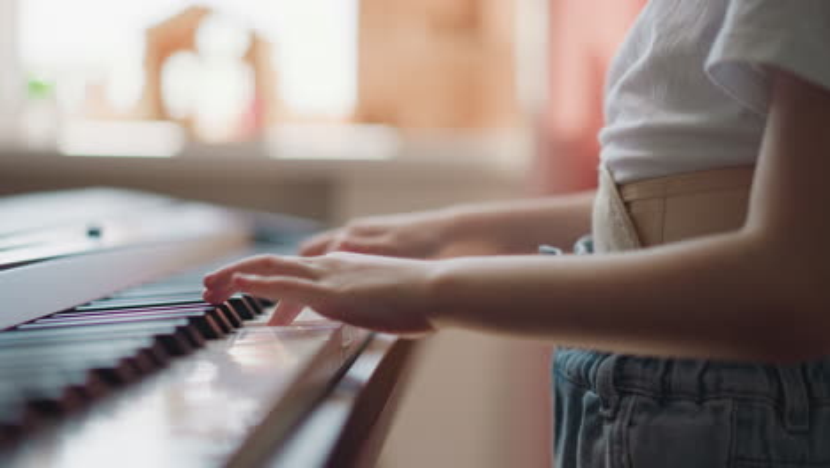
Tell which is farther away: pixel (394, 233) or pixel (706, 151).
Pixel (394, 233)
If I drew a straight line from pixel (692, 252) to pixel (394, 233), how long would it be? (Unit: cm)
27.2 cm
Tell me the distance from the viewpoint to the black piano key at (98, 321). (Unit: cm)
60.2 cm
